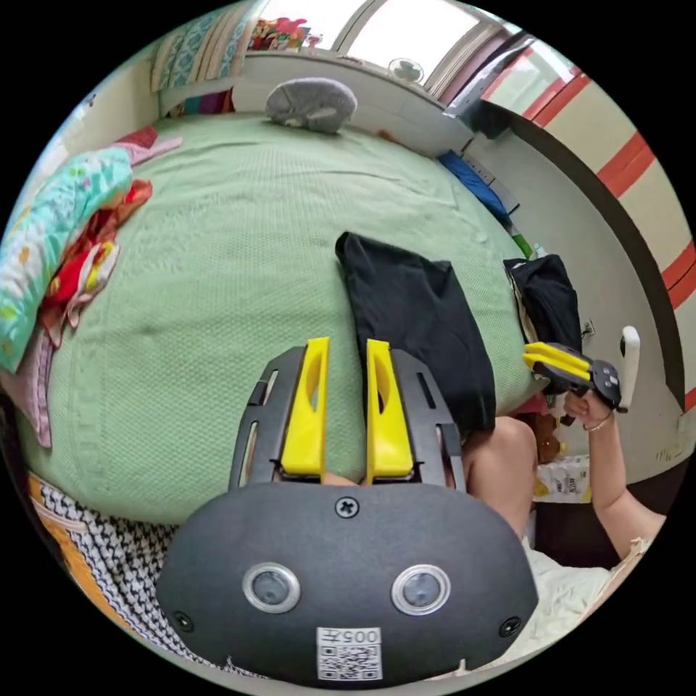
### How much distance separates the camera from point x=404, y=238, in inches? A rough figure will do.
17 inches.

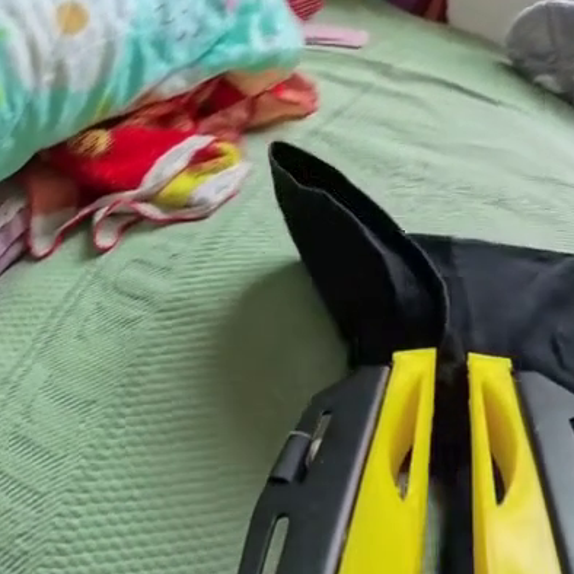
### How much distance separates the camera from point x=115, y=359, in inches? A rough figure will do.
11 inches.

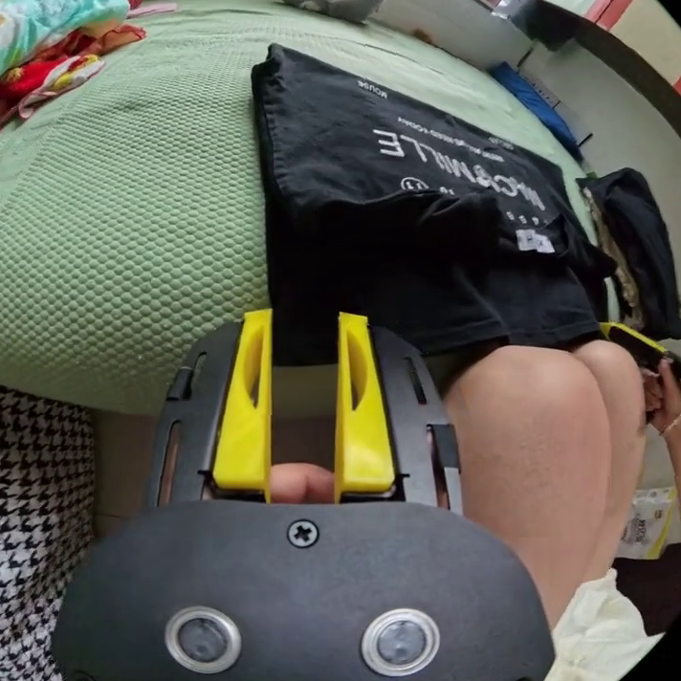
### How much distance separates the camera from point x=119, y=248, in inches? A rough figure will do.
6 inches.

